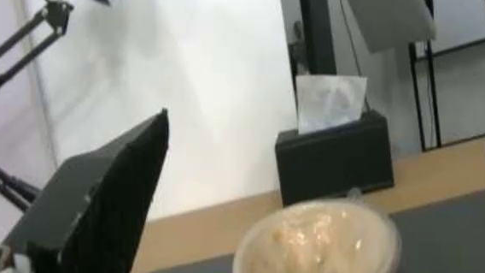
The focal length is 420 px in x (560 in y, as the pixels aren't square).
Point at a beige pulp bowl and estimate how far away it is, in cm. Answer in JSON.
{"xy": [313, 267], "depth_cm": 44.2}
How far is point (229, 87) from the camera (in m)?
0.854
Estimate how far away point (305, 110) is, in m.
0.743
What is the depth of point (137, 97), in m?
0.858
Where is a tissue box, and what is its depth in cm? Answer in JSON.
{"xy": [328, 163], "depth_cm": 70.4}
